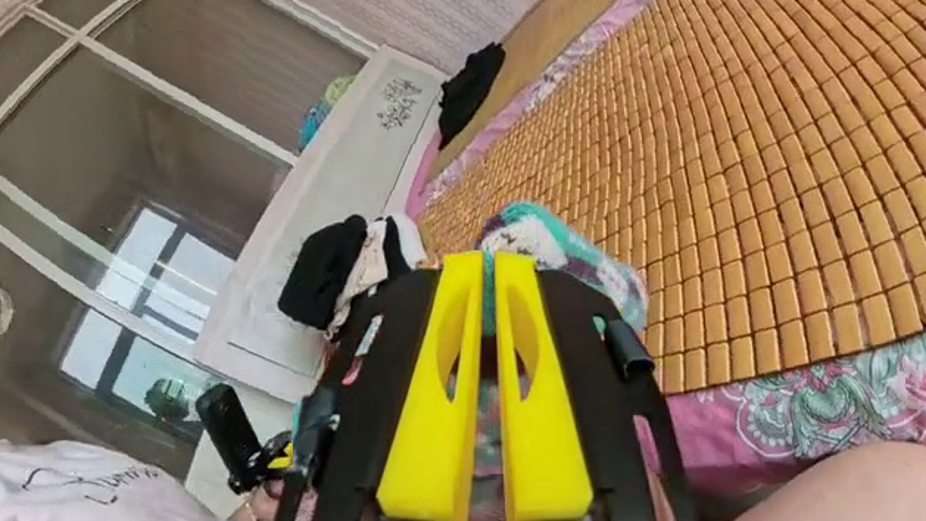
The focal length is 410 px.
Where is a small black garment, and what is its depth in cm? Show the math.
Position in the image: (327, 261)
Edges: (299, 321), (343, 220)
Size in the image = √((343 − 299)² + (321 − 220)²) = 110 px
Real size ≈ 29.3 cm
Depth = focal length × real size / size in the image = 410 × 29.3 / 110 = 109.2 cm
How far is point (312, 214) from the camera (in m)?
1.631
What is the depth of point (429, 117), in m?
2.064
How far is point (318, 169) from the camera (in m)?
1.702
